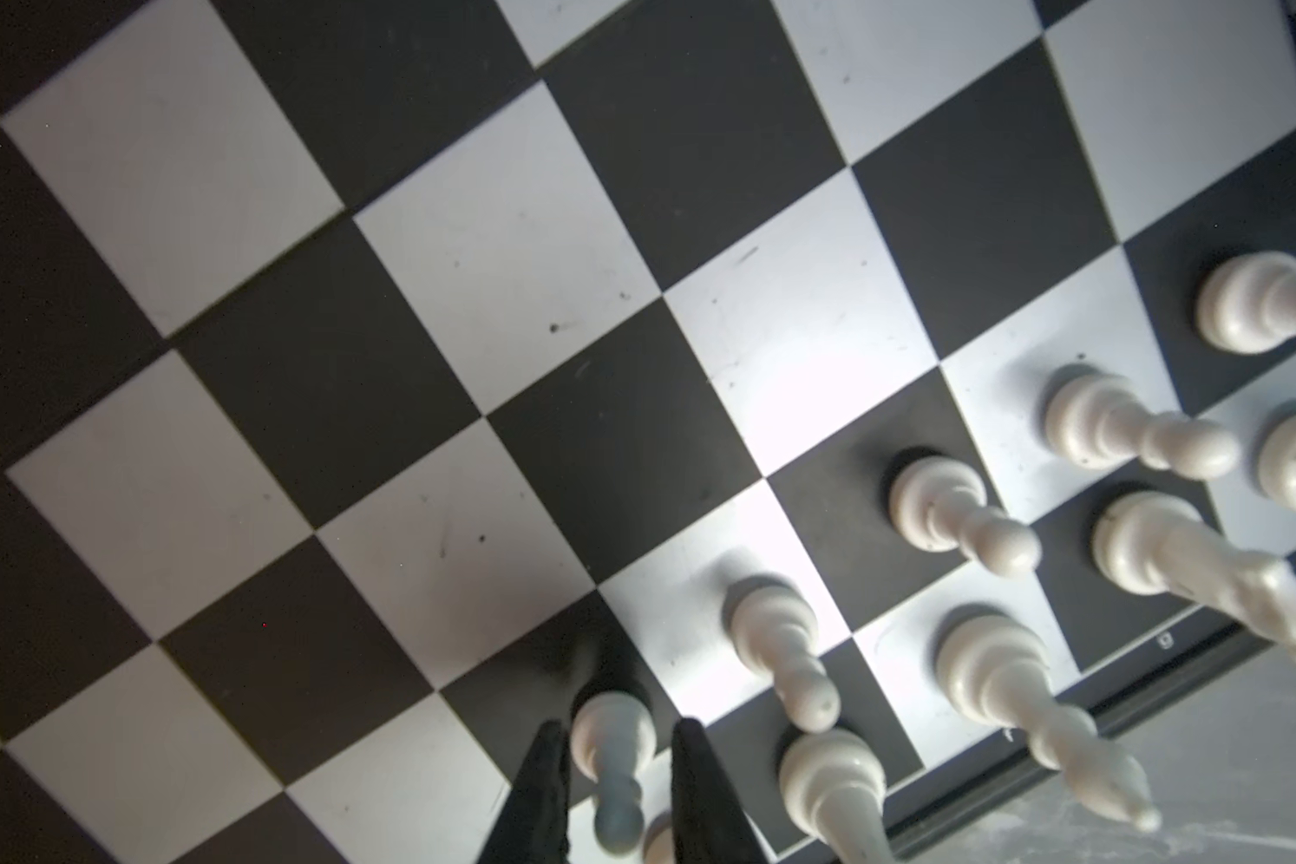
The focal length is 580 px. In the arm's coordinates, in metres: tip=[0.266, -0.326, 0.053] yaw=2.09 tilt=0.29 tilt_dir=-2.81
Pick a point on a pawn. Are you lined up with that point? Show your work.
Pawn: at (609, 744)
Going straight down, the gripper lands at: (615, 709)
Offset right in the image ≈ -0.002 m
Offset up in the image ≈ -0.005 m
Image right, in the arm's axes = (cos(yaw), sin(yaw)) = (cos(2.09), sin(2.09)) = (-0.496, 0.868)
Image up, in the arm's axes = (-sin(yaw), cos(yaw)) = (-0.868, -0.496)
Move = offset right * image right + offset up * image up = -0.002 * (-0.496, 0.868) + (-0.005) * (-0.868, -0.496) = (0.005, 0.001) m
Goal = tip + move = (0.266, -0.326) + (0.005, 0.001) = (0.271, -0.325) m
Distance to move = sqrt(0.005^2 + 0.001^2) = 0.005 m
Lined up (within 0.02 m)? 0.005 < 0.02, so yes
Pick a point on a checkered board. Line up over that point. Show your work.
Checkered board: at (441, 271)
Going straight down, the gripper lands at: (615, 709)
Offset right in the image ≈ -0.028 m
Offset up in the image ≈ 0.072 m
Image right, in the arm's axes = (cos(yaw), sin(yaw)) = (cos(2.09), sin(2.09)) = (-0.496, 0.868)
Image up, in the arm's axes = (-sin(yaw), cos(yaw)) = (-0.868, -0.496)
Move = offset right * image right + offset up * image up = -0.028 * (-0.496, 0.868) + 0.072 * (-0.868, -0.496) = (-0.049, -0.060) m
Goal = tip + move = (0.266, -0.326) + (-0.049, -0.060) = (0.217, -0.386) m
Distance to move = sqrt((-0.049)^2 + (-0.060)^2) = 0.077 m
Already lined up (within 0.02 m)? 0.077 >= 0.02, so no
